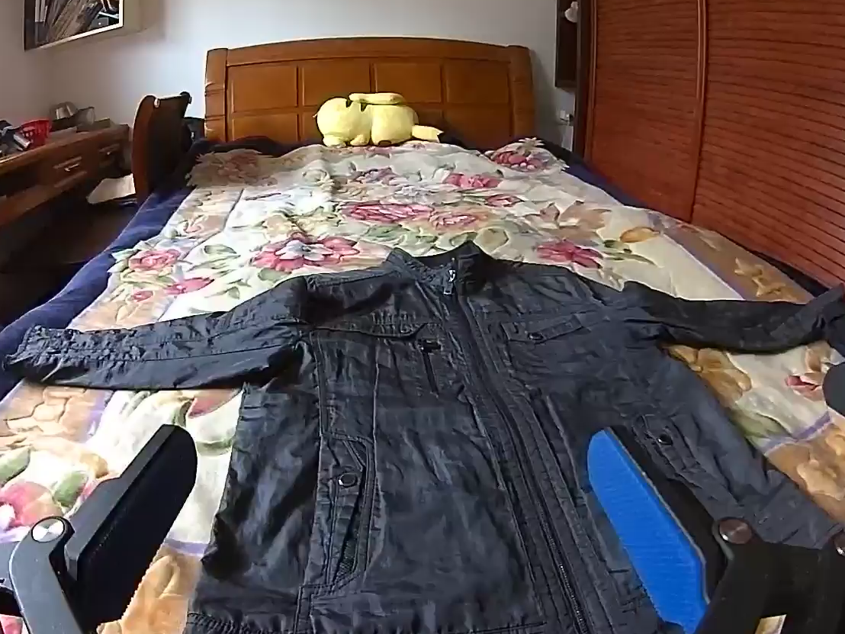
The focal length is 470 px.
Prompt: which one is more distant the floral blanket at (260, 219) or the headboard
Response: headboard

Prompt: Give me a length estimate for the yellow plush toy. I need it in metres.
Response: 0.37

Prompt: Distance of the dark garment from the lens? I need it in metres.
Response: 0.30

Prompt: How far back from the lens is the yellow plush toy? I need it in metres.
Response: 1.63

